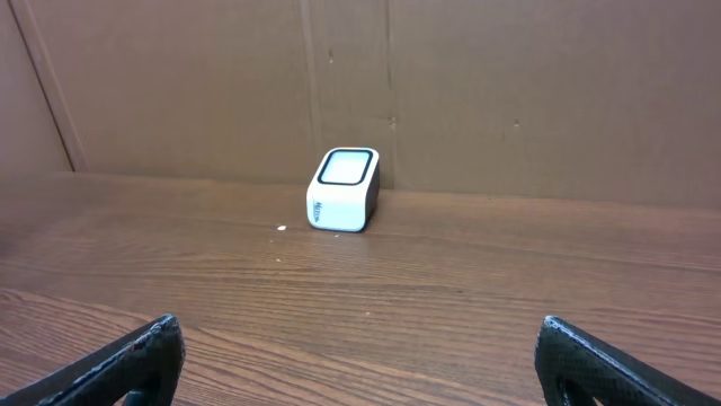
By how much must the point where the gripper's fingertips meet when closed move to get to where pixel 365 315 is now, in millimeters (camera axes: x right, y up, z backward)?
(9, -82, -280)

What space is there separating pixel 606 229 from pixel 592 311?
0.186 metres

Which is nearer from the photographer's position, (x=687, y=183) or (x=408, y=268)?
(x=408, y=268)

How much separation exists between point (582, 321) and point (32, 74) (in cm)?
118.1

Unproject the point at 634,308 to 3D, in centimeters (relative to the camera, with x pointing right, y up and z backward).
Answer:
(27.2, -10.5, -35.5)

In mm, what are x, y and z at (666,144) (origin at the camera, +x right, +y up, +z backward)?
(439, 80, -514)

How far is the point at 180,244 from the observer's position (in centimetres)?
54.0

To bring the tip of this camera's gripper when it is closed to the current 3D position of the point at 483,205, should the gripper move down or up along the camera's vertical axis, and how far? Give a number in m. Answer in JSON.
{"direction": "up", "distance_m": 0.028}

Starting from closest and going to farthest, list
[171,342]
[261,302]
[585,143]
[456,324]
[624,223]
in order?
1. [171,342]
2. [456,324]
3. [261,302]
4. [624,223]
5. [585,143]

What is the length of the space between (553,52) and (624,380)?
0.559m

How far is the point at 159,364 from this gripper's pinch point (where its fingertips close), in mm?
47

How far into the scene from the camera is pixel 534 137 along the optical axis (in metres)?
0.564

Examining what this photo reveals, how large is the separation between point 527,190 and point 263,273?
437 mm

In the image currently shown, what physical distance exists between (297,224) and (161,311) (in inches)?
8.85

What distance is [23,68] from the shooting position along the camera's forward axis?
0.842 metres

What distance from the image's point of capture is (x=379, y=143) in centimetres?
64.9

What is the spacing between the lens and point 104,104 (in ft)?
2.683

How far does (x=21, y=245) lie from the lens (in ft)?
1.885

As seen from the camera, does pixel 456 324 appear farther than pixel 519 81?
No

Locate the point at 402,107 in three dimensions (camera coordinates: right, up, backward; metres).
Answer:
(0.076, 0.157, -0.611)

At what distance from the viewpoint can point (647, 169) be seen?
53.3 centimetres

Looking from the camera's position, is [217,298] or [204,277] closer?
[217,298]

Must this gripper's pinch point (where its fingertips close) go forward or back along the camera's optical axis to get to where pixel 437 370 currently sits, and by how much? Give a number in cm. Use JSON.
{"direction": "forward", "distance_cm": 21.3}

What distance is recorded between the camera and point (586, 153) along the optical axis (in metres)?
0.551

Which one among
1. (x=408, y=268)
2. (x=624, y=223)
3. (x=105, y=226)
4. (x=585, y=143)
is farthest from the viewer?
(x=105, y=226)

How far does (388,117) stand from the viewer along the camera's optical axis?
24.65 inches

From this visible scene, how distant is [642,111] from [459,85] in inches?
10.04
